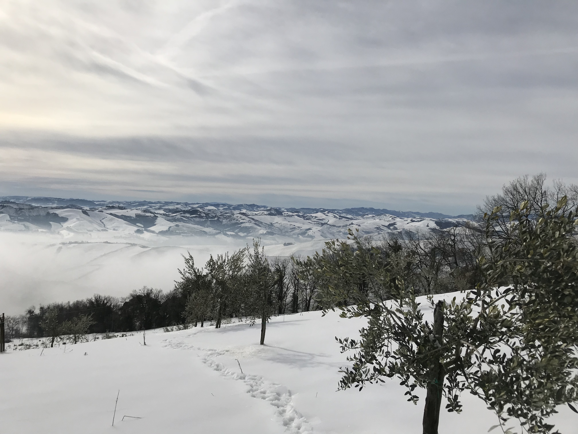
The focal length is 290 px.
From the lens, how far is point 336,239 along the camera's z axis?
5.41 metres

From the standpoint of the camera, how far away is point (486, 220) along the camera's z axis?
4.13m

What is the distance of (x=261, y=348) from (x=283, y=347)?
41.8 inches

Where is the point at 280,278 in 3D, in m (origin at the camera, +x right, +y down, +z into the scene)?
(-0.92, 6.61, 31.75)

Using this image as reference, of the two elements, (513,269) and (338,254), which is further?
(338,254)

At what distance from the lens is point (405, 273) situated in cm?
1916

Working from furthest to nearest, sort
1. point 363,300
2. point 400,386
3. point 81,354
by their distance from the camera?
point 81,354 > point 400,386 > point 363,300

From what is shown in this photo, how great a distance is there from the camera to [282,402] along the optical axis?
26.3 ft

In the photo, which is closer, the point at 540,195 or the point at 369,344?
the point at 369,344

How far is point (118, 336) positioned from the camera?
30062 mm

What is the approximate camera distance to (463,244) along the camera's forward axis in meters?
49.1

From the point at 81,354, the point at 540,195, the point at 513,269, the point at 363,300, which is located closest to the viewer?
the point at 513,269

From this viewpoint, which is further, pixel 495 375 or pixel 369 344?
pixel 369 344

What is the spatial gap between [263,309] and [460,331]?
13425 mm

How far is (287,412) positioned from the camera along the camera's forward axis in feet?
24.6

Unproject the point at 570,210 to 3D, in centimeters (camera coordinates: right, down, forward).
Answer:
(369, -9, 385)

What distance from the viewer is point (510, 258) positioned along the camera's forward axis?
362 centimetres

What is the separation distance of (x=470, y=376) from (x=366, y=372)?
5.93 ft

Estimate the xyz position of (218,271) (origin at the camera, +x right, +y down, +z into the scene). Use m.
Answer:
(-6.77, 5.24, 28.19)

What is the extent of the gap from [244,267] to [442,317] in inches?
928

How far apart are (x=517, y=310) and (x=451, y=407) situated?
2.56 meters

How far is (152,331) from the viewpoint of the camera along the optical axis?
33688mm

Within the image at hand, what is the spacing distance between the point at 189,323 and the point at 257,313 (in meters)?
24.1
